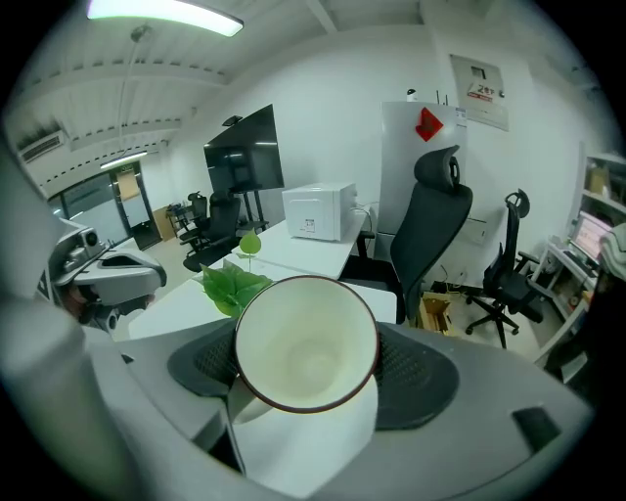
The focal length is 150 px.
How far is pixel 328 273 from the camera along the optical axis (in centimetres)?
53.5

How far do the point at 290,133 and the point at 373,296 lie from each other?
1.780 meters

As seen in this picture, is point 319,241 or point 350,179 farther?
point 350,179

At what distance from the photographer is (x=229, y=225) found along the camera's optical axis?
1634mm

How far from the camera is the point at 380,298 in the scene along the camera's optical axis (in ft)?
1.354

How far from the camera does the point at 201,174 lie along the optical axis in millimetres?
2441

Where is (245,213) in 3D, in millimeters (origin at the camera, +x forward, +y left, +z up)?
(1949, 861, 493)

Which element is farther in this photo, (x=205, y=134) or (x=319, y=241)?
(x=205, y=134)

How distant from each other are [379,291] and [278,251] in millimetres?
486

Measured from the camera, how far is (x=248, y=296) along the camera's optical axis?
0.881 ft

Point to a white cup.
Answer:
(306, 341)

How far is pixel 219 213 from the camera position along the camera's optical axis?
168.0 centimetres

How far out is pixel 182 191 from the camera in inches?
122.92

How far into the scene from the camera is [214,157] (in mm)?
1483

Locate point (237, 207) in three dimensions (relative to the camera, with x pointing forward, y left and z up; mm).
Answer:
(1606, 813, 482)

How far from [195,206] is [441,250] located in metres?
3.651

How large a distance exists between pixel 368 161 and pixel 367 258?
0.919m

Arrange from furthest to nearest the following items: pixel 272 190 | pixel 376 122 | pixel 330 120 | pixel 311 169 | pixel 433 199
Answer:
pixel 272 190 > pixel 311 169 > pixel 330 120 > pixel 376 122 > pixel 433 199
